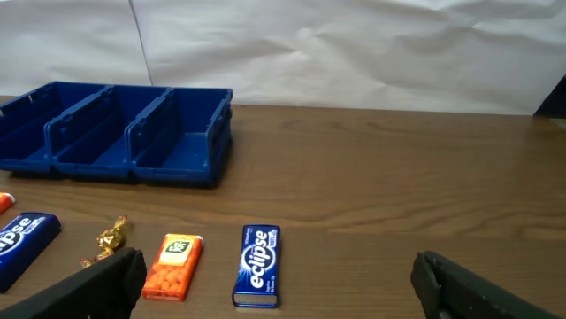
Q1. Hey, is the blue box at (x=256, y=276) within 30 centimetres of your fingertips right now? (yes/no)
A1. Yes.

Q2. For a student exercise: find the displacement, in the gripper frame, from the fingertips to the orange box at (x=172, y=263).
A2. Left: 10.3 centimetres, down: 13.5 centimetres and forward: 11.6 centimetres.

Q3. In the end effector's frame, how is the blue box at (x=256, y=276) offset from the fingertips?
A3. Left: 2.3 centimetres, down: 13.2 centimetres and forward: 10.0 centimetres.

